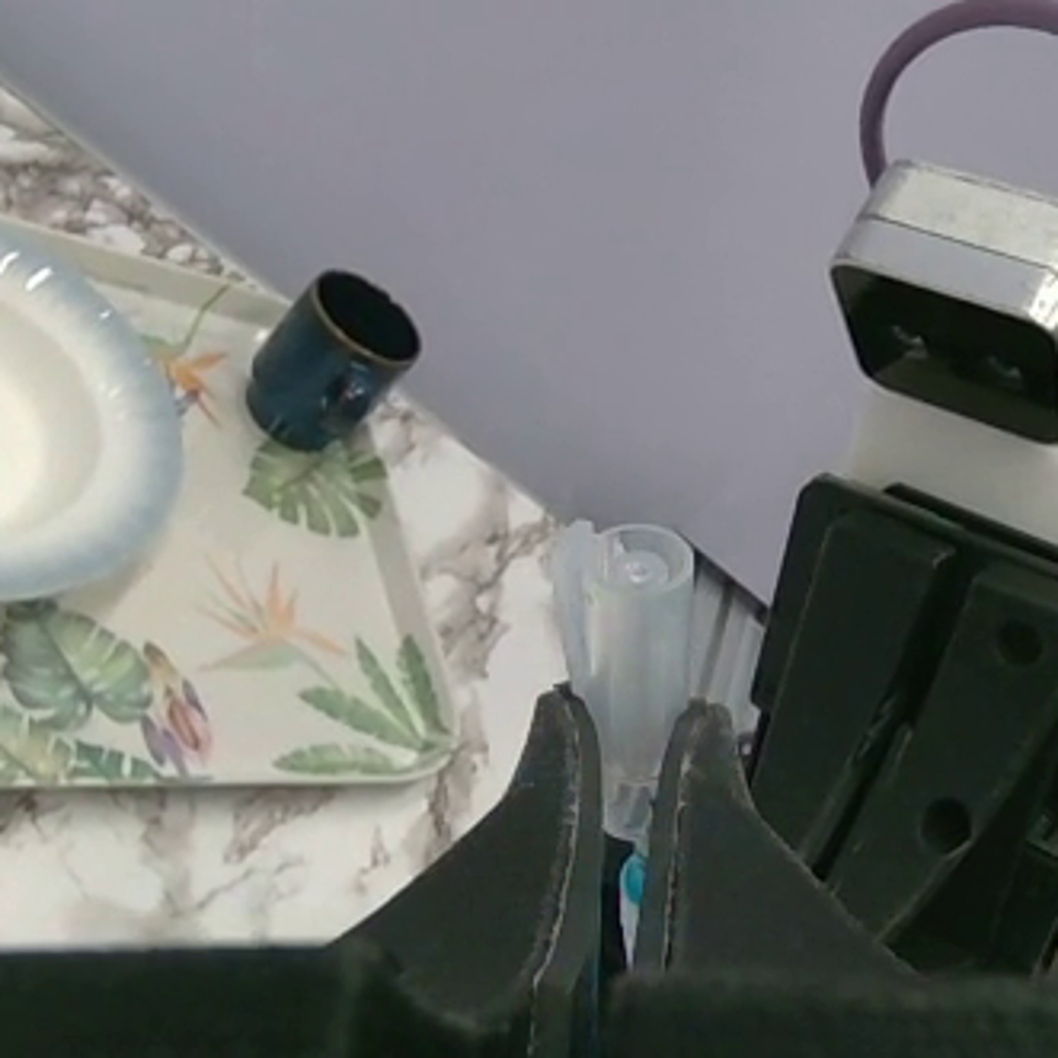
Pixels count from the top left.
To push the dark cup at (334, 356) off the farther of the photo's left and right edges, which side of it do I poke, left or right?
left
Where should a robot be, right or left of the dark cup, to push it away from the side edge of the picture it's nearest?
left
